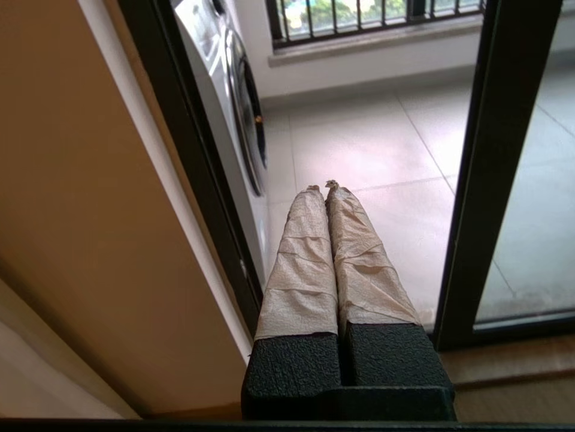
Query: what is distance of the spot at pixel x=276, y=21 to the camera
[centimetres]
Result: 205.3 centimetres.
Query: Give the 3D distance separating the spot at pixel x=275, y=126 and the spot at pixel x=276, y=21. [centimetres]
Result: 55.3 centimetres.
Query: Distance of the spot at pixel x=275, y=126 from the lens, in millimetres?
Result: 2078 millimetres.
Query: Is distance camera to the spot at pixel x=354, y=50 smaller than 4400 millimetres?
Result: Yes.
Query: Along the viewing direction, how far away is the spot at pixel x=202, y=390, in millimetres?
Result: 884 millimetres.
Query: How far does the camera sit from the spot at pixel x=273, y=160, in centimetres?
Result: 185.2 centimetres.
